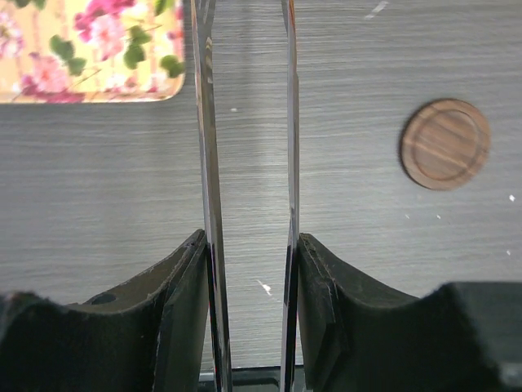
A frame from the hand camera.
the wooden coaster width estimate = 3.6 inches
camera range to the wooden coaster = 12.4 inches
